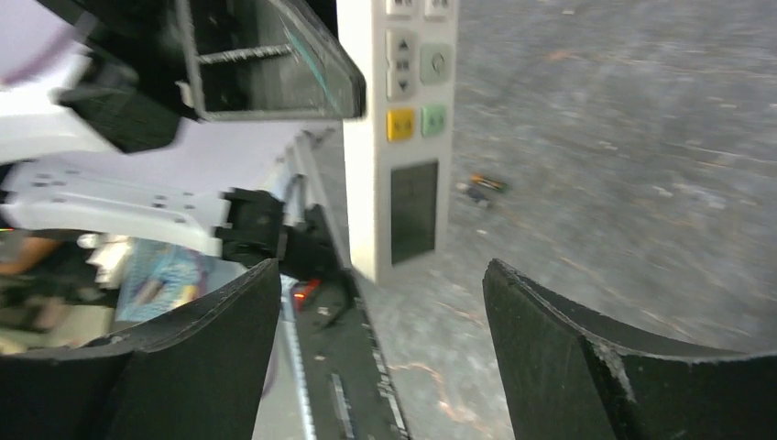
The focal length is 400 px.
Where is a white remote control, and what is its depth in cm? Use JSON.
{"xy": [398, 32], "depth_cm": 11.4}
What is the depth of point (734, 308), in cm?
23.8
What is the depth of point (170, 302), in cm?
78.7
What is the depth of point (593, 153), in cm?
33.8
